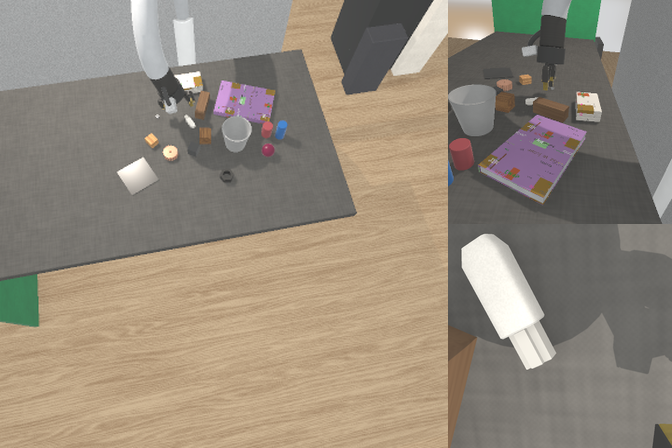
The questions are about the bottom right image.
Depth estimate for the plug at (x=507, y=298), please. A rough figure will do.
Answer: It's 11cm away.
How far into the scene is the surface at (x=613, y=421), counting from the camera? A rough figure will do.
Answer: Around 13cm.
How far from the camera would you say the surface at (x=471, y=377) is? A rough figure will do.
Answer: Maybe 14cm.
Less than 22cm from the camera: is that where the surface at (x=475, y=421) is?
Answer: yes
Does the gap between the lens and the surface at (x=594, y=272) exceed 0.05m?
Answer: yes
